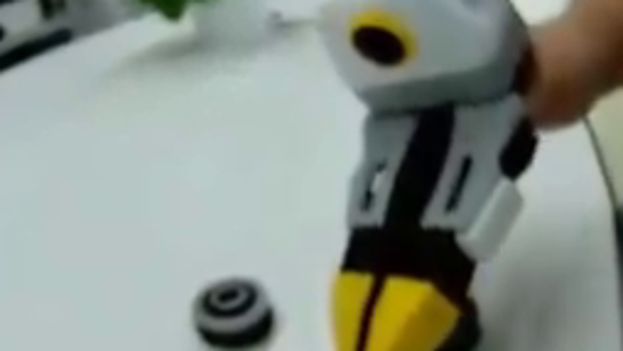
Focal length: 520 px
depth to the wheel at x=231, y=310:
26.2 centimeters
the wheel at x=231, y=310 - width:
4.2 centimeters
